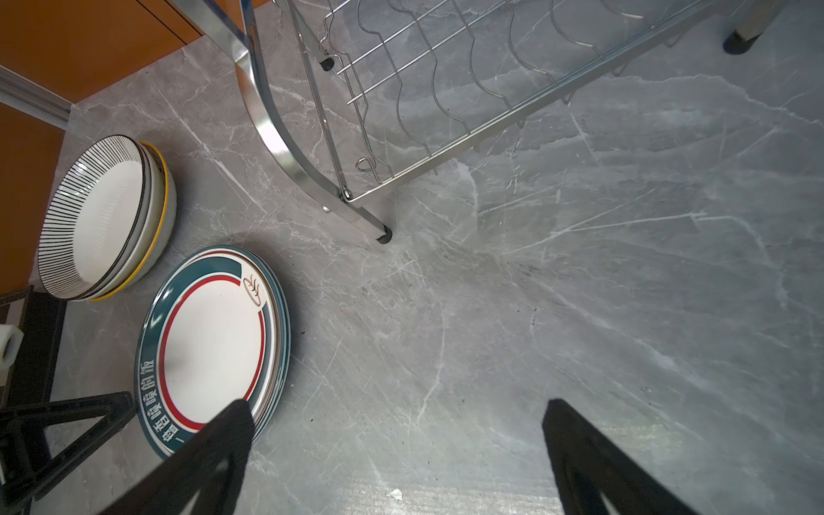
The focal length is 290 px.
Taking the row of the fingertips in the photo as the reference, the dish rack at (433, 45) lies above it.
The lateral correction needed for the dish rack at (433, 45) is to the right.
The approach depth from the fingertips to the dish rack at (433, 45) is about 0.315 metres.
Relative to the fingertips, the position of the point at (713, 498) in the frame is lower.
